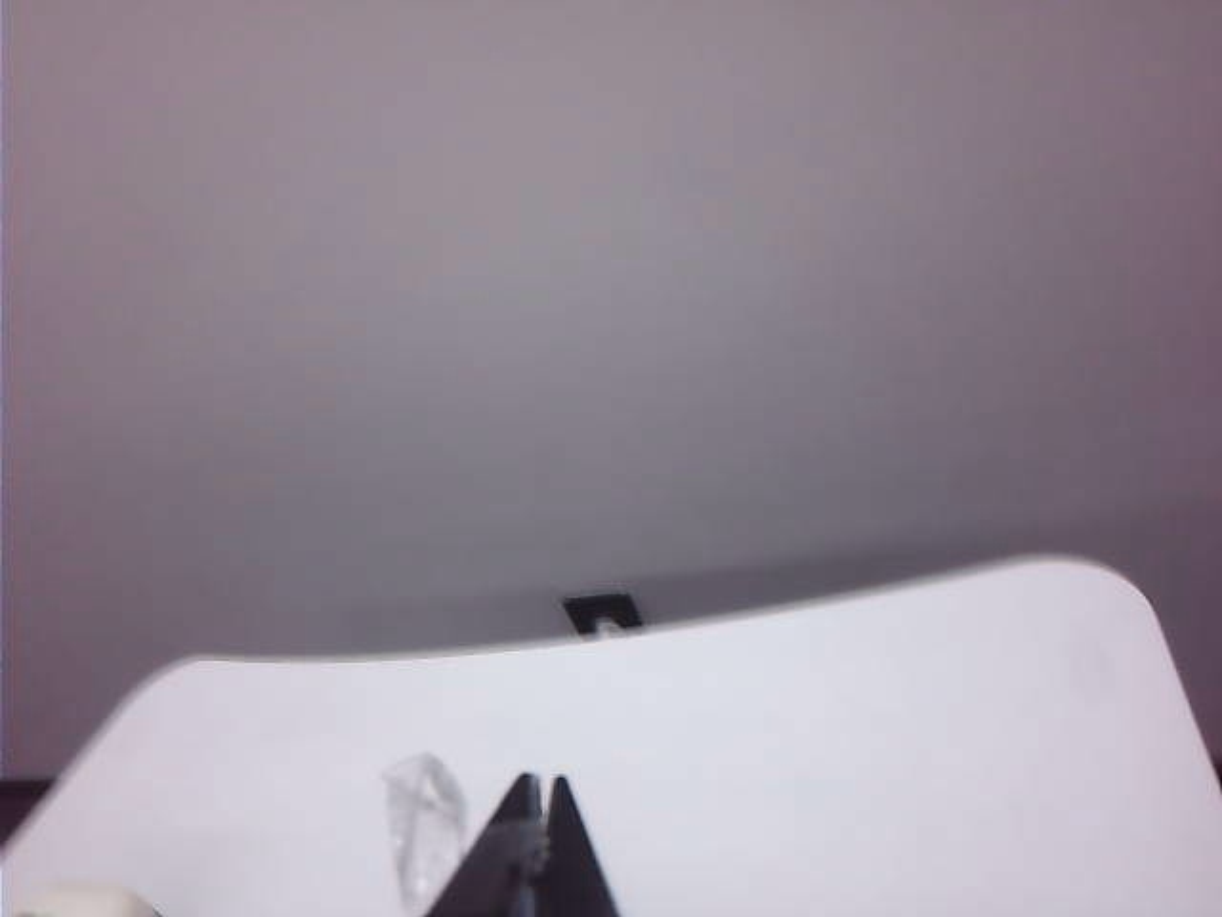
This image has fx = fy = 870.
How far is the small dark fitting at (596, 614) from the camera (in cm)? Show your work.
Real span ≈ 8.6 cm
Edges: (569, 619), (637, 609)
Span in the image = √((637 − 569)² + (619 − 609)²) = 69 px
Depth = focal length × real span ÷ span in the image = 870 × 8.6 ÷ 69 = 108.4 cm
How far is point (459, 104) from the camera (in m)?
0.681
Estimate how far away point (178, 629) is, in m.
1.191
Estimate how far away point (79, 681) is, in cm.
130.2
